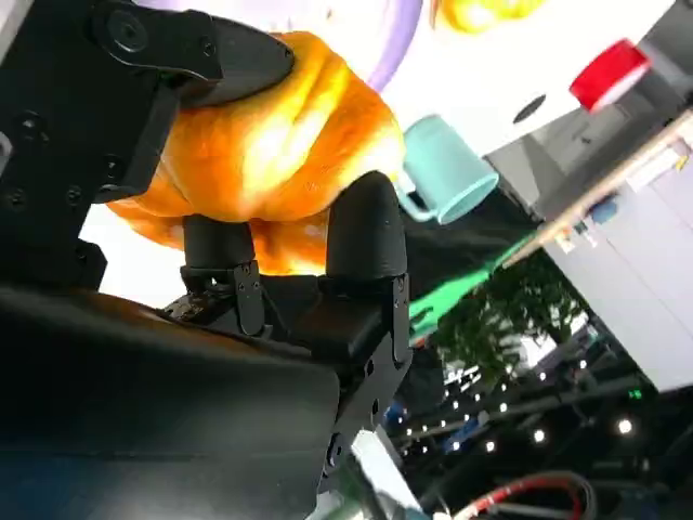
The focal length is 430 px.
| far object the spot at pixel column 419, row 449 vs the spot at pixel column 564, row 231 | the spot at pixel column 419, row 449 |
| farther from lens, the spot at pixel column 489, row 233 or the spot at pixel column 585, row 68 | the spot at pixel column 489, row 233 |
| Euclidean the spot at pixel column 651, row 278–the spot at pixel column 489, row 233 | 1.5 m |
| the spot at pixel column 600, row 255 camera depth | 2.2 m |
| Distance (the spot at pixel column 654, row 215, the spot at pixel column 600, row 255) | 0.4 m |
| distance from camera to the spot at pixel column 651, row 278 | 2.0 m |
